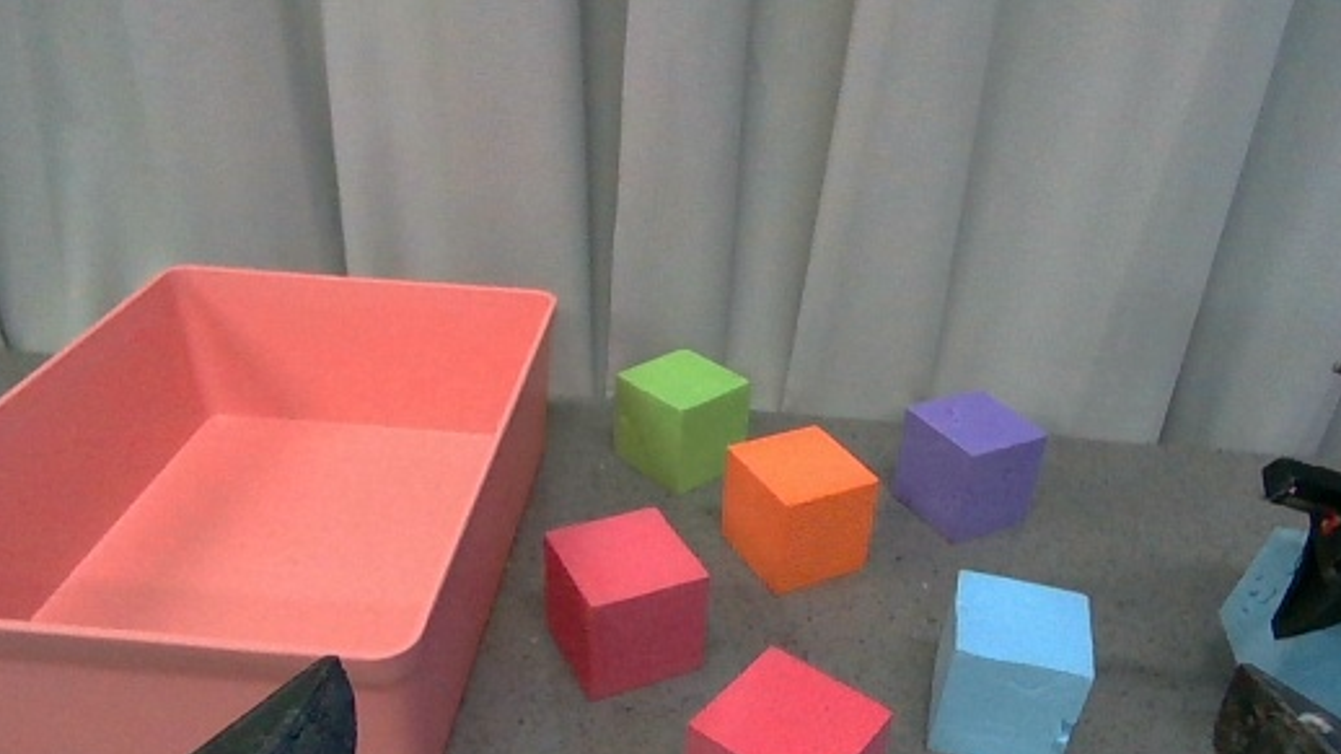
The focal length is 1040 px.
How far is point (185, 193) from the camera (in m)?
0.659
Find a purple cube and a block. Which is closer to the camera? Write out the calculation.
Purple cube: pixel (969, 467), depth ~ 58.4 cm
Block: pixel (783, 752), depth ~ 39.3 cm
Compare the depths: 39.3 < 58.4
Answer: block
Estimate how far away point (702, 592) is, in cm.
48.1
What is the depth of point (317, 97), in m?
0.654
